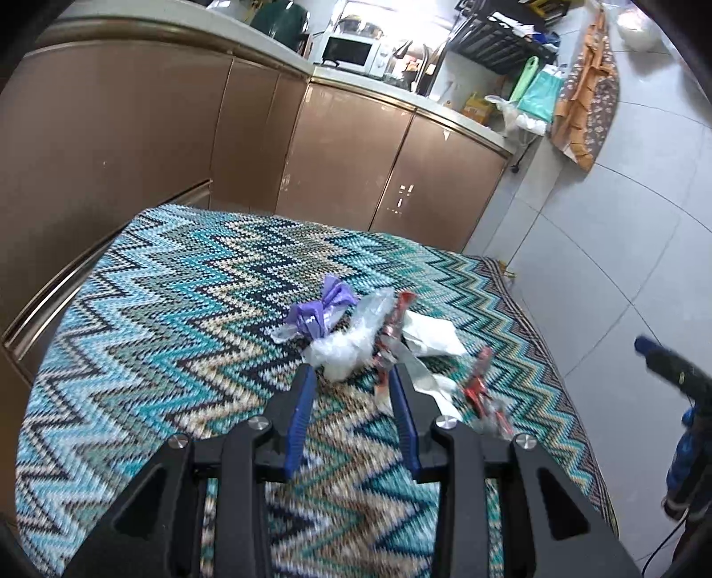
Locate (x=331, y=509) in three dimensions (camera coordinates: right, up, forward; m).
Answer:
(-0.012, -0.126, 0.128)

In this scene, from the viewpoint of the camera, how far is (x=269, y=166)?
0.88 metres

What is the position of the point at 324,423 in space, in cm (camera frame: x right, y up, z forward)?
(-1.9, -8.5, 17.4)

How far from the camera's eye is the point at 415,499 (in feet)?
0.47

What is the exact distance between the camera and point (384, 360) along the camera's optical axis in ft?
0.70

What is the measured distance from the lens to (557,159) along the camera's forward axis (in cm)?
71.0

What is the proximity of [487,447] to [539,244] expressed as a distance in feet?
3.44

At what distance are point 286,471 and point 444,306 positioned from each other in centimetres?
30.4

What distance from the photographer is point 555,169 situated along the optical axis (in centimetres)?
73.5

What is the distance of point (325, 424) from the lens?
0.17 m

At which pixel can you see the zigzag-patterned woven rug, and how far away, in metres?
[177,311], 0.198 metres

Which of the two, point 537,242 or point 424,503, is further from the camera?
point 537,242

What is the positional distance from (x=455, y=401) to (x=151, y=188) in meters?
0.54

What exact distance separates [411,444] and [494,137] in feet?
3.92

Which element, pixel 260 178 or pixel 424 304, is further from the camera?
pixel 260 178

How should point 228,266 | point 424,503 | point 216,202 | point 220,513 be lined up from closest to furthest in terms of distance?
point 220,513
point 424,503
point 228,266
point 216,202

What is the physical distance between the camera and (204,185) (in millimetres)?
523

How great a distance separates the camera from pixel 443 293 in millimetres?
357
